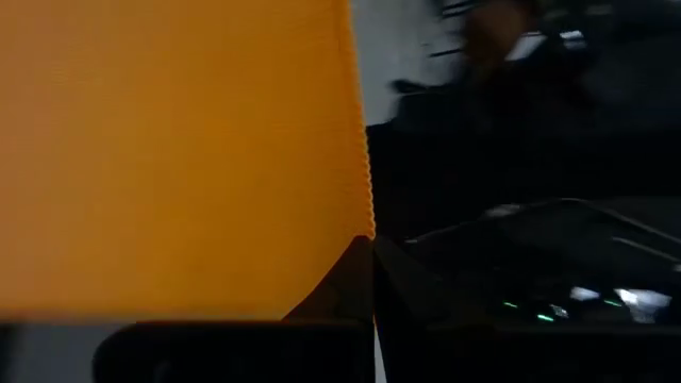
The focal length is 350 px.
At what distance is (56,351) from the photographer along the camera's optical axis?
0.238 meters

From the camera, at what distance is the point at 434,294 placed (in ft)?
0.221

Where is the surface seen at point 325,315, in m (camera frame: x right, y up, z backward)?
(-0.003, -0.021, -0.059)

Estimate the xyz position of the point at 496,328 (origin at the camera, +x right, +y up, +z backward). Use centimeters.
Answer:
(1.7, -1.5, -3.9)

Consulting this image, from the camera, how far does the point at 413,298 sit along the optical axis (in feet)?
0.218

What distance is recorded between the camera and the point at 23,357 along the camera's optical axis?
22.3cm

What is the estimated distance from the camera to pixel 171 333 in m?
0.034

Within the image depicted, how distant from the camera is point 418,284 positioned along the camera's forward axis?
0.235 ft

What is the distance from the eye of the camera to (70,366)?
0.802 feet

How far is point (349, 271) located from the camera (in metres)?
0.078

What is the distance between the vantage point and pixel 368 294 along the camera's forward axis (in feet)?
0.220
